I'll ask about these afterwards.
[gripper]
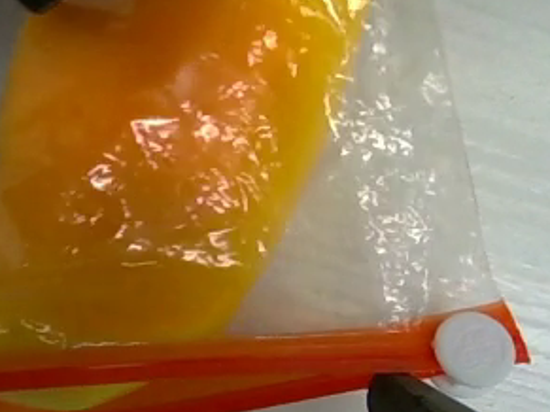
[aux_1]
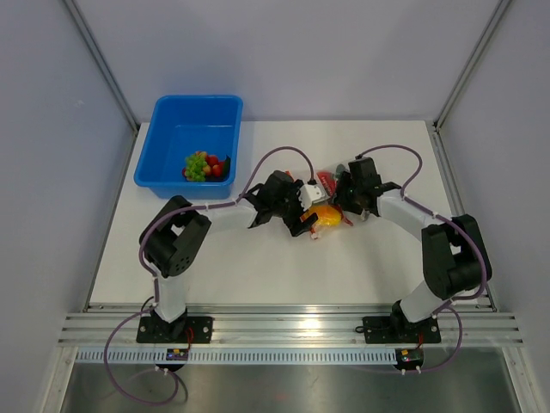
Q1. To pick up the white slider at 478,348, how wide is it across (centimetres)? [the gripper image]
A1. Roughly 1.6 centimeters.

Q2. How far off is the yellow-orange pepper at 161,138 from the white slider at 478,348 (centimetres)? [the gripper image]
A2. Approximately 7.9 centimeters.

